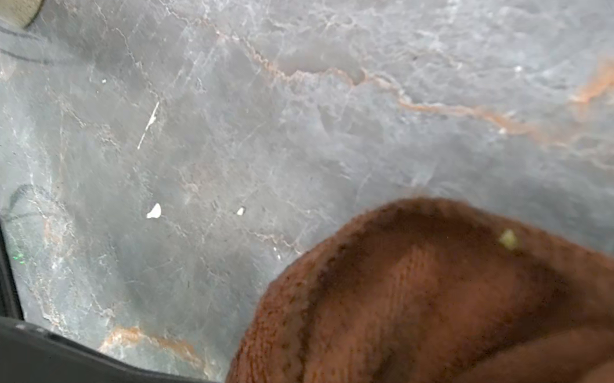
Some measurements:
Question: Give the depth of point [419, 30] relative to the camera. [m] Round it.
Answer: Roughly 0.13 m.

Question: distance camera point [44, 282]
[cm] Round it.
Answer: I'd say 24 cm.

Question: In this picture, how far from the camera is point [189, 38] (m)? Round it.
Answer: I'd say 0.20 m.

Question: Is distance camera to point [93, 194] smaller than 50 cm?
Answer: Yes.

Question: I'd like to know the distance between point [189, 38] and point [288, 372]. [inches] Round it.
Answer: Somewhere around 7 in.

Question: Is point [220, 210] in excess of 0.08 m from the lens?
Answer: Yes.

